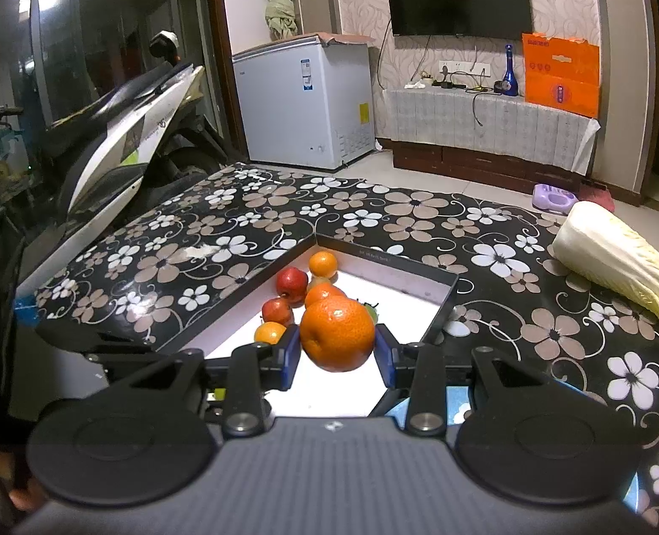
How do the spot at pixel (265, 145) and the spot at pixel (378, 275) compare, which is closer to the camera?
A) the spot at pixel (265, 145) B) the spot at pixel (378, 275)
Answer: B) the spot at pixel (378, 275)
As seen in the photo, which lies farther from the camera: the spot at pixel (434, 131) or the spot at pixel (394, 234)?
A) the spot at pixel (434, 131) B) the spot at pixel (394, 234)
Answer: A) the spot at pixel (434, 131)
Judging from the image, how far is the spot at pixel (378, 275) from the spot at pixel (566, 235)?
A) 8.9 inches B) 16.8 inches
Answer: A) 8.9 inches
